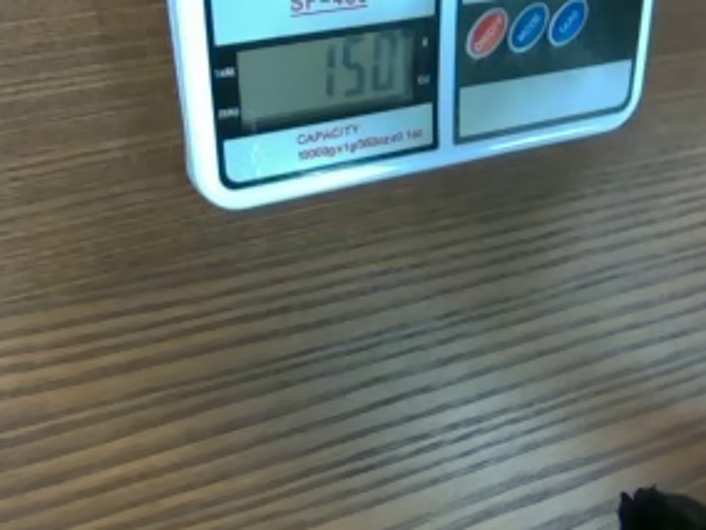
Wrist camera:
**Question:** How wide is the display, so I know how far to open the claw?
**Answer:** 19 millimetres or so.

